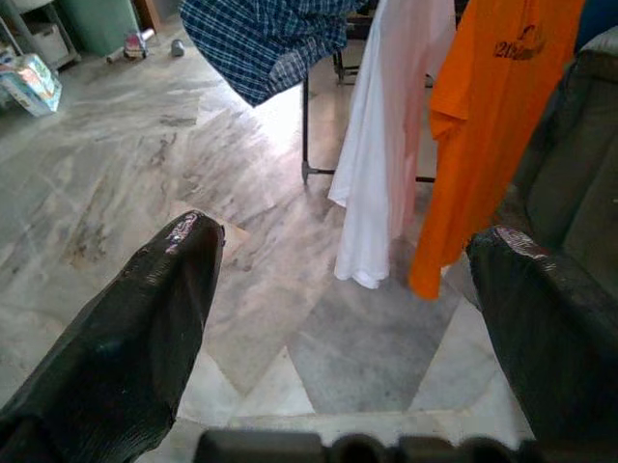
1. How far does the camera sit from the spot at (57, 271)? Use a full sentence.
The camera is separated from the spot at (57, 271) by 1.138 m.
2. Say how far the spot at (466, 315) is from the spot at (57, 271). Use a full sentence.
The distance from the spot at (466, 315) to the spot at (57, 271) is 1.120 m.
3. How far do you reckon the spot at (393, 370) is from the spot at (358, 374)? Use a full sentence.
Measured point to point, the spot at (393, 370) and the spot at (358, 374) are 0.076 m apart.
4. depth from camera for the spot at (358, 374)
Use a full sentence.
The distance between the lens and the spot at (358, 374) is 0.857 m.
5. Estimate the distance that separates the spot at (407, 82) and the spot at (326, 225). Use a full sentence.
The 3D distance between the spot at (407, 82) and the spot at (326, 225) comes to 0.598 m.
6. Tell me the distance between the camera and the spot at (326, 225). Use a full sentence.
Along the camera's viewing axis, the spot at (326, 225) is 1.187 m out.
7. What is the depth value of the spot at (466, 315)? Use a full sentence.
The estimated depth of the spot at (466, 315) from the camera is 0.937 m.
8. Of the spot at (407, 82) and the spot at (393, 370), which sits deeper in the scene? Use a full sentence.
Between the spot at (407, 82) and the spot at (393, 370), the greater distance from the camera belongs to the spot at (393, 370).
